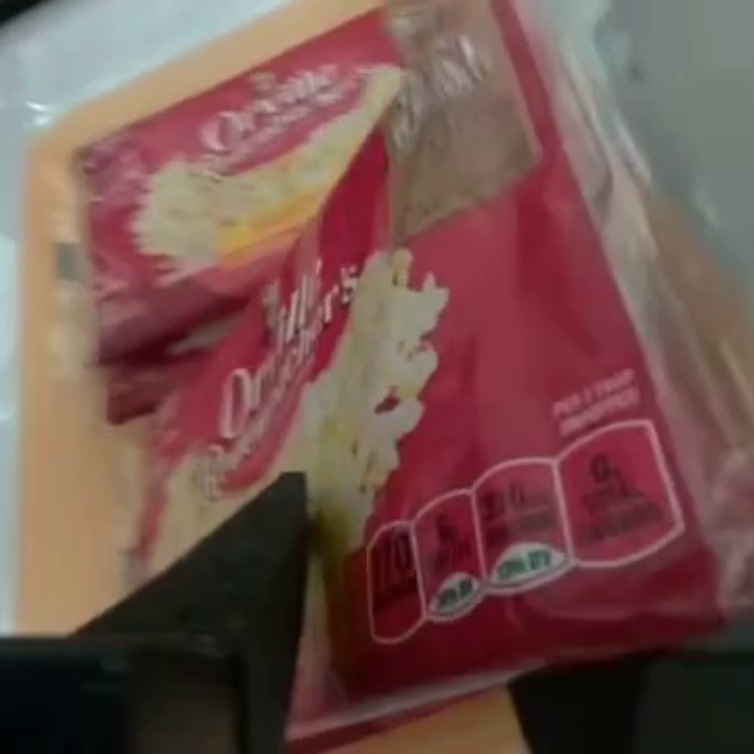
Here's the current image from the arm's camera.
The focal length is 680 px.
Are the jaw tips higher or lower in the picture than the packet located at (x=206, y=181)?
lower
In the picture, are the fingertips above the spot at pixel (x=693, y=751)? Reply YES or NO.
YES
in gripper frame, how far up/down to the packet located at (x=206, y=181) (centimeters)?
up: 3.9
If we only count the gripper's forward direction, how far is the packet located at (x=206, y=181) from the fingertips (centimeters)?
13.5
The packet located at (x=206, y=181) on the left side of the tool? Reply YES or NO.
YES
